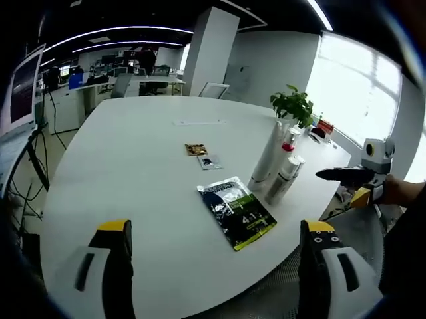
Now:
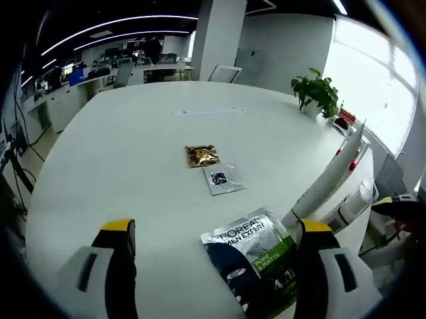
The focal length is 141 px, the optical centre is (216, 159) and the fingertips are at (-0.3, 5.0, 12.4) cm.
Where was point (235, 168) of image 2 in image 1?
[217, 157]
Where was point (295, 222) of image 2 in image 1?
[254, 184]
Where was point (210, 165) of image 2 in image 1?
[202, 155]
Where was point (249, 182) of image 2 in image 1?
[226, 165]
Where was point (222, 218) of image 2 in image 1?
[209, 180]
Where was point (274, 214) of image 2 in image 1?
[242, 181]
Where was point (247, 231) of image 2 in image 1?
[224, 187]
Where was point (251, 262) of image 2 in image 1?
[227, 203]
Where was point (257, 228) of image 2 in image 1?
[230, 186]
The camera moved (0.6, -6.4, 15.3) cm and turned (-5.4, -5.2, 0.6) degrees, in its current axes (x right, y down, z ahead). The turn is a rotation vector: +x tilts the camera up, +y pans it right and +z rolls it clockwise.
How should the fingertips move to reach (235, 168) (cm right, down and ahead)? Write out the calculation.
In image 1: (217, 157)
Lens distortion: small
Without the rotation = (217, 157) rotated by (5.4, 5.2, -0.6) degrees = (230, 144)
Shift in y = 144 - 168 = -24 px
Pixels from centre = 144 - 159 = -15 px
Depth = (focal length * move down - pixels from centre * move ahead) / shift = (141 * (-6.4) - (-15) * 15.3) / (-24) = (-902.4 - (-229.5)) / (-24) = -672.9 / (-24) = 28.0 cm
Right of the camera = (x - centre x) * depth / focal length = (235 - 216) * 28.0 / 141 = 3.8 cm
Down from the camera = (y - centre y) * depth / focal length = (168 - 159) * 28.0 / 141 = 1.8 cm
From the fingertips = (right, down, depth) - fingertips = (3.8, 1.8, 28.0) - (-0.3, 5.0, 12.4) = (4.1, -3.2, 15.6) cm
Between the fingers? no
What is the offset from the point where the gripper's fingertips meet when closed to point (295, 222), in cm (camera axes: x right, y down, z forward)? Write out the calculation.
In image 1: (254, 184)
Lens distortion: too large to triangulate
Estimated depth: about 17.1 cm
Right of the camera: about 11.8 cm
Down from the camera: about 9.5 cm
From the fingertips = (right, down, depth) - fingertips = (11.8, 9.5, 17.1) - (-0.3, 5.0, 12.4) = (12.1, 4.5, 4.7) cm
Between the fingers? no
